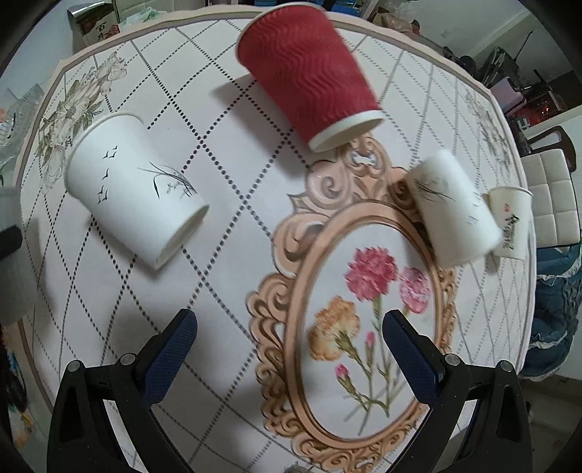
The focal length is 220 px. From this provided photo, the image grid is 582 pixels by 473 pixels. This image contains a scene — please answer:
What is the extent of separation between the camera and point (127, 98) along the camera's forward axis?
5.66 inches

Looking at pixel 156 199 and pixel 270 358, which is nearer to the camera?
pixel 156 199

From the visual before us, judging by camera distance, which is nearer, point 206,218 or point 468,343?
point 206,218

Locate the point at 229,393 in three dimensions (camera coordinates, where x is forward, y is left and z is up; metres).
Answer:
(0.150, 0.049, -0.120)

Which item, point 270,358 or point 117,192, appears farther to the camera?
point 270,358

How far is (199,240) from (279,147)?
0.095m

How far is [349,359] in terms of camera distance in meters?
0.169

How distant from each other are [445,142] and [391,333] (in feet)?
0.815

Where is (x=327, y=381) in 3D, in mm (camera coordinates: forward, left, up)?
(164, -33, -114)

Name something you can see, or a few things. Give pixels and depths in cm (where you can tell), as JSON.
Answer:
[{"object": "red ribbed paper cup", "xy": [309, 73], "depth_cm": 11.1}, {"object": "white chair", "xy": [553, 196]}, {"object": "flowered tablecloth", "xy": [226, 226], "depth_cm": 15.8}, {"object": "upright small cup", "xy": [511, 222]}]

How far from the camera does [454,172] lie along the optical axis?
135 millimetres

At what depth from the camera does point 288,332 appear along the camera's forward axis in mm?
161

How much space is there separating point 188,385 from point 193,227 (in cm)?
12.7

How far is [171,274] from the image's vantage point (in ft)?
0.488

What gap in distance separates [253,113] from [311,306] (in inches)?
6.53

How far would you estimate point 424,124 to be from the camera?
200mm

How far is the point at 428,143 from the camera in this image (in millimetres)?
199

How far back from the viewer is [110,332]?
13.4 cm
